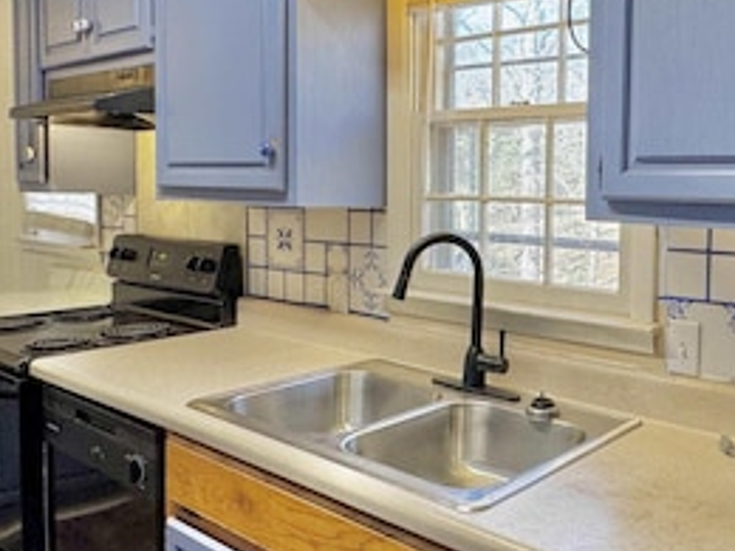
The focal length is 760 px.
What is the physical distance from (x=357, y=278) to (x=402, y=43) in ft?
2.13

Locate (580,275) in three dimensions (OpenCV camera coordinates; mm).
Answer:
(492, -1, 1676)

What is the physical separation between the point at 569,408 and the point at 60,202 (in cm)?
271

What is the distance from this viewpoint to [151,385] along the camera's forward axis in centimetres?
188

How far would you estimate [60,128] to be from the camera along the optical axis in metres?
2.81

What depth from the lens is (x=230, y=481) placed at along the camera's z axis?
1553mm

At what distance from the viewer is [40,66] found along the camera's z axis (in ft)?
9.30

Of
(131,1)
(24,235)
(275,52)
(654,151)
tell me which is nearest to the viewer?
(654,151)

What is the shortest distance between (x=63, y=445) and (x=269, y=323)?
0.63m

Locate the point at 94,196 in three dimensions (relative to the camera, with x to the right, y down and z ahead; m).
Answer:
(-1.02, -0.33, 3.34)

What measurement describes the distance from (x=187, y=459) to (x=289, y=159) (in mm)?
693

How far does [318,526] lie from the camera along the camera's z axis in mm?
1361

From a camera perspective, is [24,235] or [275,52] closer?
[275,52]

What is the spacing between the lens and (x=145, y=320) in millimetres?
2732

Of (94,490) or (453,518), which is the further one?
(94,490)

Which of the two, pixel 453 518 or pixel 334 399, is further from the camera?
pixel 334 399

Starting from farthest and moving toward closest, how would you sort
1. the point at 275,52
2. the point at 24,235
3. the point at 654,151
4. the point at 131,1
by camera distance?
the point at 24,235
the point at 131,1
the point at 275,52
the point at 654,151

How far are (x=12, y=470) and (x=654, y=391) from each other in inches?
64.6

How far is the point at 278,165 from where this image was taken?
1.90 metres

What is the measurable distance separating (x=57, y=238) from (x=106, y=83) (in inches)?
52.5

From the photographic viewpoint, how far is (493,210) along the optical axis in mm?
1880

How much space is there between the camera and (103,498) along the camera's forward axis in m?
1.94

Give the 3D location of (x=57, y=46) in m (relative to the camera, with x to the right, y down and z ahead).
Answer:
(-0.95, -0.75, 2.71)
